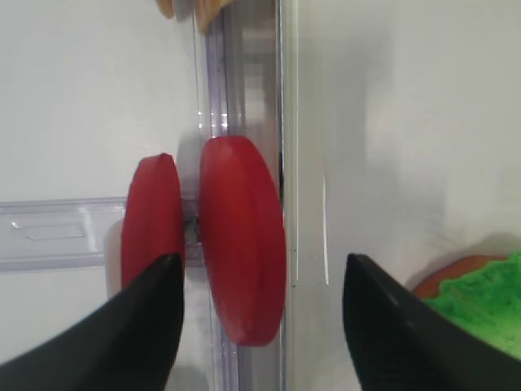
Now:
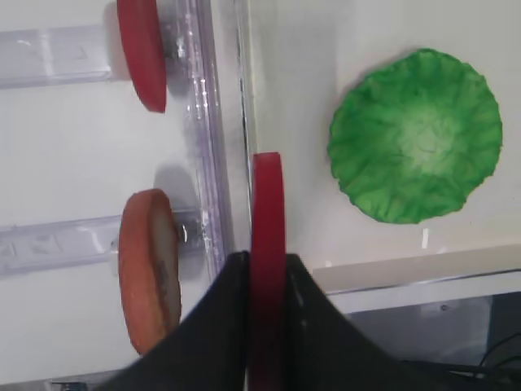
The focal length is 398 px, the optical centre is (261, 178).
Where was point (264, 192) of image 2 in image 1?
moved
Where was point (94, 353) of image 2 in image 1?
out of view
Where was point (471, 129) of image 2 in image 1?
out of view
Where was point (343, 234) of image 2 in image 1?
out of view
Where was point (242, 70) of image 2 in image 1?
hidden
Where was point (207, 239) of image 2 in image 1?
out of view
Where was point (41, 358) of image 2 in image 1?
out of view
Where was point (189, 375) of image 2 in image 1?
on the gripper
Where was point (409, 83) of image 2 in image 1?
[501, 292]
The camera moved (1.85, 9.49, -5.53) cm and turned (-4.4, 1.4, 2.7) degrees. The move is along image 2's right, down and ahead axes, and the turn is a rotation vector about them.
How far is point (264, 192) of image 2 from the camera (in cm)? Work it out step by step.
Match in image 1: it moved, so can't triangulate
Depth: about 10.1 cm
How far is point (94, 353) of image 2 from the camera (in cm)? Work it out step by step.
Match in image 1: out of view, so can't triangulate
Depth: about 30.8 cm
